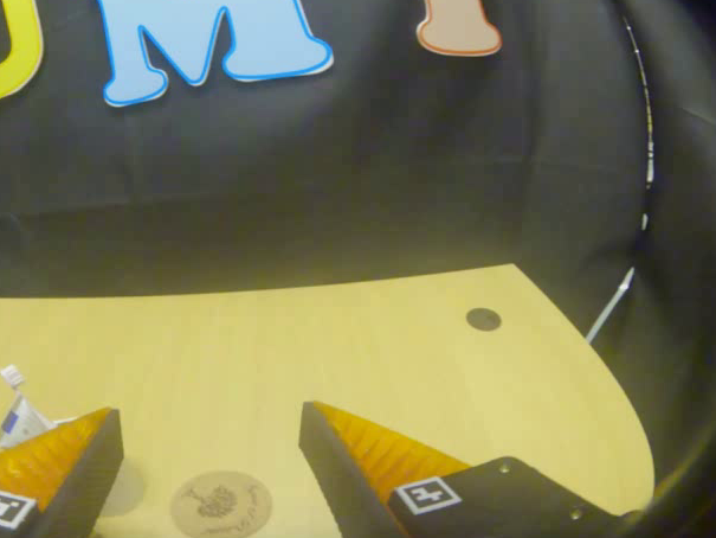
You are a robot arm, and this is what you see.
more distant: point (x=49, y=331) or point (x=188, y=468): Point (x=49, y=331).
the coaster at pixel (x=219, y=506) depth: 28 cm.
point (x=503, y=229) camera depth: 65 cm.
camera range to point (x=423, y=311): 58 cm.
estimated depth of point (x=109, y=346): 46 cm.
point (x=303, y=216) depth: 59 cm.
